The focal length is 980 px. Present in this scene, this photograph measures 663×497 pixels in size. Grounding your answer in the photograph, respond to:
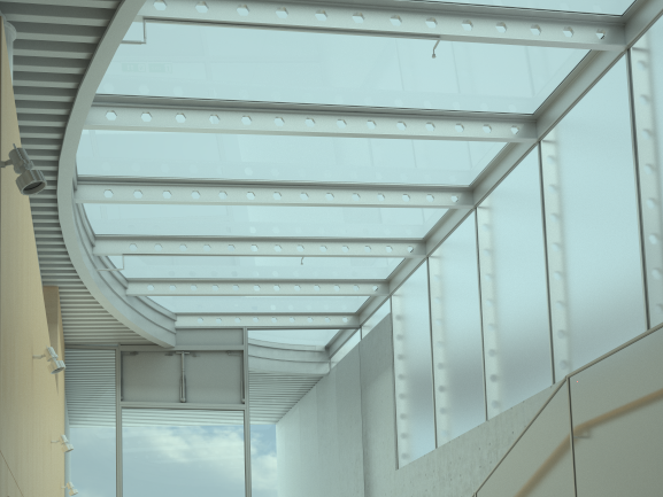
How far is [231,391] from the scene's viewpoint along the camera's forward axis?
15.7m

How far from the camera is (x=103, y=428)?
14957mm

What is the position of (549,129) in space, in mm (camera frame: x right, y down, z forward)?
(2144, -1121, 10137)

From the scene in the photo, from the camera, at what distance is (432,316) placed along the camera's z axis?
13091mm

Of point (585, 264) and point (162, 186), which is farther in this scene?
point (162, 186)

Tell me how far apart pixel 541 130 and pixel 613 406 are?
5412 mm

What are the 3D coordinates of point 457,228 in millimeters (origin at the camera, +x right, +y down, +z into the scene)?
(1555, -216, 12440)

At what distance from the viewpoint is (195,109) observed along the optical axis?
377 inches

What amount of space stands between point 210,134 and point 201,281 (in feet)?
14.9

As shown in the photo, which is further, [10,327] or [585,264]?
[585,264]

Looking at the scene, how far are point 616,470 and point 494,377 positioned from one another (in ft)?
18.8

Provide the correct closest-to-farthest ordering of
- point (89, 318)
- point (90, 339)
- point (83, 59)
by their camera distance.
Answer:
point (83, 59) → point (89, 318) → point (90, 339)

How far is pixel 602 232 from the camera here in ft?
29.1

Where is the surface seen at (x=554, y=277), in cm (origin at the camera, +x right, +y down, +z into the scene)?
(217, 28, 969)

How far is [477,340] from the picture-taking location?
37.6 ft

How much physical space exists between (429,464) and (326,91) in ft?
17.5

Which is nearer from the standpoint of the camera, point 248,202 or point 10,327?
point 10,327

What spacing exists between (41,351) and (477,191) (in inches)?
223

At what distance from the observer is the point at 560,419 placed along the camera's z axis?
587 cm

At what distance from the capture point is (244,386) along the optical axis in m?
15.7

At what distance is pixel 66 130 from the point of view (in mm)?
8624

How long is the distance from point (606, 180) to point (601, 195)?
0.13 meters

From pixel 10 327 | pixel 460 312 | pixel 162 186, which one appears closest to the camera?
pixel 10 327
